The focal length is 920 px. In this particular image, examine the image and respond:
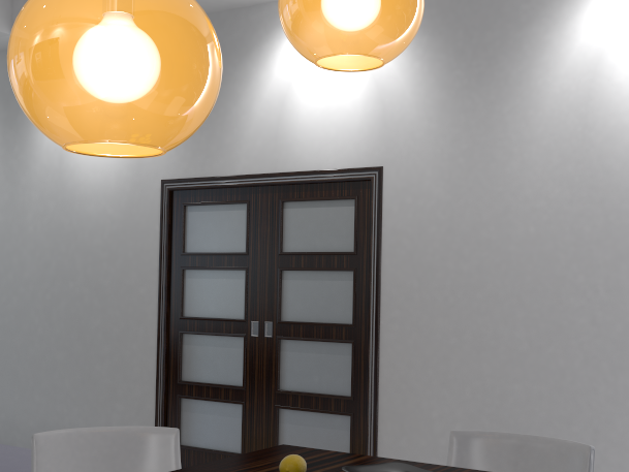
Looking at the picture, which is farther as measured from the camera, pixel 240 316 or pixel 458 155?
pixel 240 316

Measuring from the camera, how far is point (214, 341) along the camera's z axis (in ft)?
20.5

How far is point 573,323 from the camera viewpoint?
4.98m

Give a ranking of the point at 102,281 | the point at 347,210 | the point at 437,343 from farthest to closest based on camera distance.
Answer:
the point at 102,281 → the point at 347,210 → the point at 437,343

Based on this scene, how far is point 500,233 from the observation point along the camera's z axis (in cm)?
522

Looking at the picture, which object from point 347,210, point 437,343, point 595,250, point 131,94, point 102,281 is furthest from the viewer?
point 102,281

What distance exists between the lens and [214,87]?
1.52 m

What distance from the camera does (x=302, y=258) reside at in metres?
5.91

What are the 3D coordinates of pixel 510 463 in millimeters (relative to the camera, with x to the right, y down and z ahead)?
(690, 800, 3226)

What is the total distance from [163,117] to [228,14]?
5045 millimetres

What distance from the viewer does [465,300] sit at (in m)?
5.30

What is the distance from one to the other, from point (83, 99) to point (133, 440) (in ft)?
6.56

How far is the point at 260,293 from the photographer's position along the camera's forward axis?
606cm

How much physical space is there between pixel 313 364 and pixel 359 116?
159 cm

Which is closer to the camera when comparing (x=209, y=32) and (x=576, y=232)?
(x=209, y=32)

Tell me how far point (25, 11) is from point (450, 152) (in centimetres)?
415

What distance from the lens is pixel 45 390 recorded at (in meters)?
7.01

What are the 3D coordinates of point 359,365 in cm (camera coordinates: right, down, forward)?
(28, 80, 565)

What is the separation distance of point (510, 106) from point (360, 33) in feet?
10.7

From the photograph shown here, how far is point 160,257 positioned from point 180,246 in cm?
17

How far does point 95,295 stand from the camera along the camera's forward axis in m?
6.80

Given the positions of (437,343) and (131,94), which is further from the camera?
(437,343)

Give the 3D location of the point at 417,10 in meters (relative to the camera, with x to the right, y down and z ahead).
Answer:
(0.24, -0.53, 2.20)
